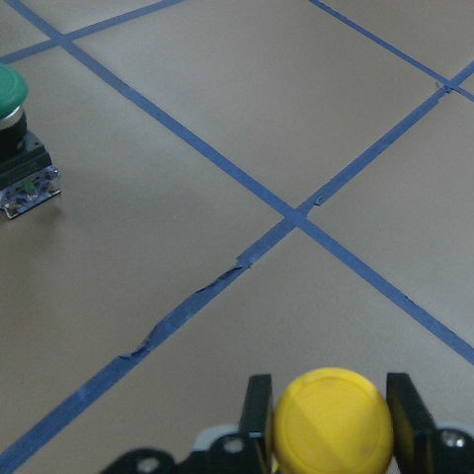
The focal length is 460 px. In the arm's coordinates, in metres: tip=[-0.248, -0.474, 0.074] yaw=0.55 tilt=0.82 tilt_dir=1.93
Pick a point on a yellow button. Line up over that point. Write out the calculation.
Yellow button: pixel (333, 417)
Spot straight below the gripper: (290, 458)
Gap right in the picture ≈ -0.007 m, ignoring height (the point only appears right of the landing spot because of the viewpoint)
Gap up in the picture ≈ -0.015 m, ignoring height (the point only appears above the landing spot because of the viewpoint)
Picture right, in the arm's axes = (cos(yaw), sin(yaw)) = (cos(0.55), sin(0.55)) = (0.853, 0.523)
Picture up, in the arm's axes = (-sin(yaw), cos(yaw)) = (-0.523, 0.853)
Move = gap right · picture right + gap up · picture up = -0.007 · (0.853, 0.523) + (-0.015) · (-0.523, 0.853) = (0.002, -0.016) m
New position = tip + move = (-0.248, -0.474) + (0.002, -0.016) = (-0.246, -0.490) m
Length of the move = √(0.002² + (-0.016)²) = 0.016 m
Lined up before moving (within 0.02 m)? 0.016 < 0.02, so yes
